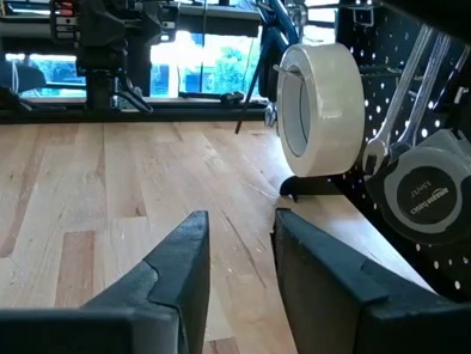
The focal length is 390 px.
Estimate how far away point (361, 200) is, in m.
0.480
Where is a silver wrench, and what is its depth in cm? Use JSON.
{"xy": [377, 147], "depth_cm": 28.6}
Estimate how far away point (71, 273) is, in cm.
34.2
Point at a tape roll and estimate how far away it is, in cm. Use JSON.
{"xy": [322, 110], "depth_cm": 29.6}
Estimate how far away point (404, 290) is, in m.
0.063
